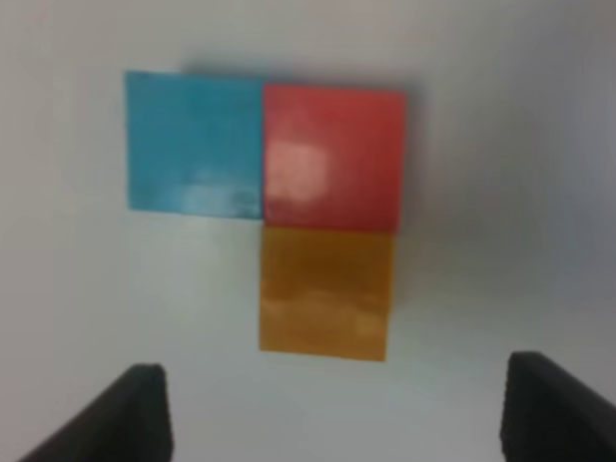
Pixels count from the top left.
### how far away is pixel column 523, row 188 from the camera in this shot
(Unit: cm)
22.2 cm

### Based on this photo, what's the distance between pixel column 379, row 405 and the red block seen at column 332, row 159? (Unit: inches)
4.5 in

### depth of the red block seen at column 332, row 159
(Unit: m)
0.177 m

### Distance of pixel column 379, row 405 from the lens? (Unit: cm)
24.3 cm

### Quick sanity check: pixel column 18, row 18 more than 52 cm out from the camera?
no

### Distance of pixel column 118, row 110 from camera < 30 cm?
yes

